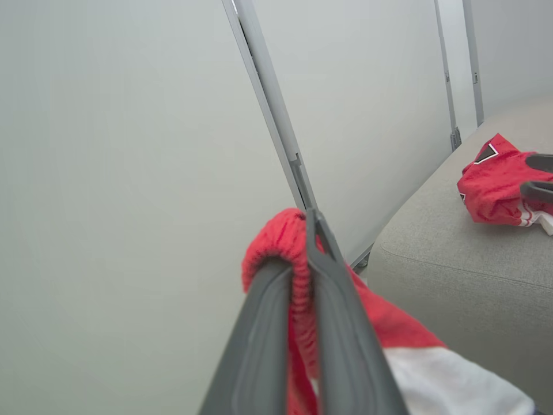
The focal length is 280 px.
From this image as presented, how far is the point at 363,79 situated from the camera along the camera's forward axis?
2.858 feet

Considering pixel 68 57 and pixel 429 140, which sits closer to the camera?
pixel 68 57

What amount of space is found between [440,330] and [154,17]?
2.377ft

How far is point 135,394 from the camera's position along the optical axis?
1.737 ft

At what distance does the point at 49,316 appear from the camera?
0.448m

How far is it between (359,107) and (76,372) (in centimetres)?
91.7

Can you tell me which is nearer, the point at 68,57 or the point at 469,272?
the point at 469,272

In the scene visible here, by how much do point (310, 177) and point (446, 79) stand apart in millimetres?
1033

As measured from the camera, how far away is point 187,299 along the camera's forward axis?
0.580 metres

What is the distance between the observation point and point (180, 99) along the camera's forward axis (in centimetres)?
54.2

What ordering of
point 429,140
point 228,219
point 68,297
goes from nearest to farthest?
point 68,297, point 228,219, point 429,140

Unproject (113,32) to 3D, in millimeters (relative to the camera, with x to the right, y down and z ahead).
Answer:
(-265, -285, 468)

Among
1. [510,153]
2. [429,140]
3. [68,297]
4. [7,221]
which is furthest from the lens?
[429,140]

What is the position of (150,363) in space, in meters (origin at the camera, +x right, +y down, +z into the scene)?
(-0.230, 0.287, 0.543)

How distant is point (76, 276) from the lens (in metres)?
0.466

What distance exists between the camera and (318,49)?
74.3 centimetres

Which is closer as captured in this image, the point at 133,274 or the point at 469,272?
the point at 469,272

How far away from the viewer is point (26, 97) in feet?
1.351

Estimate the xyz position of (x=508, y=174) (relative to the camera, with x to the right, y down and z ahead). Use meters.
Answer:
(0.320, -0.045, 0.350)

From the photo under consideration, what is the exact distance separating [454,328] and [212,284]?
45.5cm

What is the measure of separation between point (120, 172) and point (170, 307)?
0.864 feet

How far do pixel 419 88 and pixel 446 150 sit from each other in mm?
398

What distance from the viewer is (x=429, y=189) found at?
2.005ft
